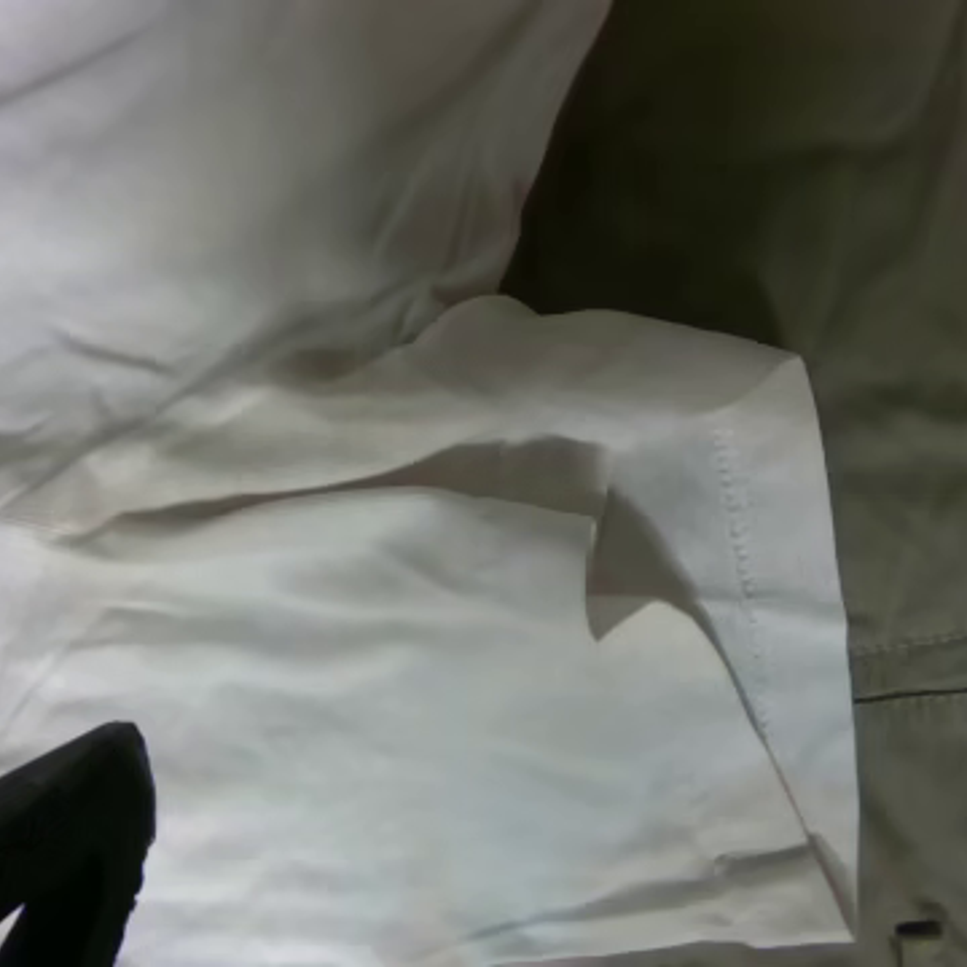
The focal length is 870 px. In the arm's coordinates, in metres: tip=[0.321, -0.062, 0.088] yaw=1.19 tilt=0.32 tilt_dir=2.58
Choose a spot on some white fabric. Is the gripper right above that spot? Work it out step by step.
White fabric: at (428, 573)
Where the gripper would land: (554, 600)
Offset right in the image ≈ -0.026 m
Offset up in the image ≈ 0.006 m
Image right, in the arm's axes = (cos(yaw), sin(yaw)) = (cos(1.19), sin(1.19)) = (0.372, 0.928)
Image up, in the arm's axes = (-sin(yaw), cos(yaw)) = (-0.928, 0.372)
Move = offset right × image right + offset up × image up = -0.026 × (0.372, 0.928) + 0.006 × (-0.928, 0.372) = (-0.015, -0.022) m
Goal = tip + move = (0.321, -0.062) + (-0.015, -0.022) = (0.306, -0.084) m
Length of the move = √((-0.015)² + (-0.022)²) = 0.027 m
Lined up (within 0.02 m)? 0.027 ≥ 0.02, so no
